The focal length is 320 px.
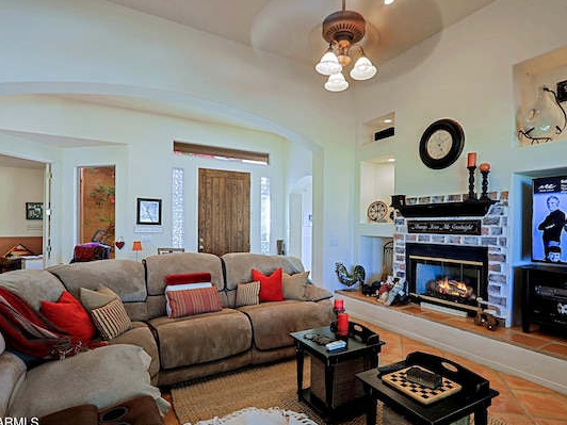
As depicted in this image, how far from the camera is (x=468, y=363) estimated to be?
3000mm

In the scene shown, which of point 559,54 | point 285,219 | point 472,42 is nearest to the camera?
point 559,54

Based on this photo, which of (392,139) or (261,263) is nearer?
(261,263)

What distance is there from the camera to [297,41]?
4.15 meters

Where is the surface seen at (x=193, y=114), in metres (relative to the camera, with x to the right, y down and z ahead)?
(-1.73, -1.90, 6.42)

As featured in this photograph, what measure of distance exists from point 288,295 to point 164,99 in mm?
2859

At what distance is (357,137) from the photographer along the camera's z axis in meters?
5.23

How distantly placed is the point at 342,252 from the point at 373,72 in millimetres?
3074

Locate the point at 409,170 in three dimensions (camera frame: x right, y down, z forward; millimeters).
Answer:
(1720, -561, 4267)

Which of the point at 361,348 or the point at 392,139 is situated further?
the point at 392,139

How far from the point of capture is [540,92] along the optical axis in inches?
121

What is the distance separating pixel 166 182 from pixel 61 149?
1935 mm

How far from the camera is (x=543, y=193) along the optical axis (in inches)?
115

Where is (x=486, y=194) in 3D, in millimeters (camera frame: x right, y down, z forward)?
(2155, -190, 3279)

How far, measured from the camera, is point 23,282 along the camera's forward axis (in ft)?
7.87

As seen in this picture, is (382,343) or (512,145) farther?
(512,145)

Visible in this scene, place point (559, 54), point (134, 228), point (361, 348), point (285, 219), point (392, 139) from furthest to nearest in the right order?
1. point (285, 219)
2. point (134, 228)
3. point (392, 139)
4. point (559, 54)
5. point (361, 348)

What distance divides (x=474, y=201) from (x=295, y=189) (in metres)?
4.69

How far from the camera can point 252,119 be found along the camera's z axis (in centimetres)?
462

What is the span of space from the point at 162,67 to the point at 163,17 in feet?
1.81

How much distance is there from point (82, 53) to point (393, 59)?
12.6 feet

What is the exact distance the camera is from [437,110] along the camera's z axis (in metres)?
3.92

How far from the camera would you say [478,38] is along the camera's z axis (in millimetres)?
3471
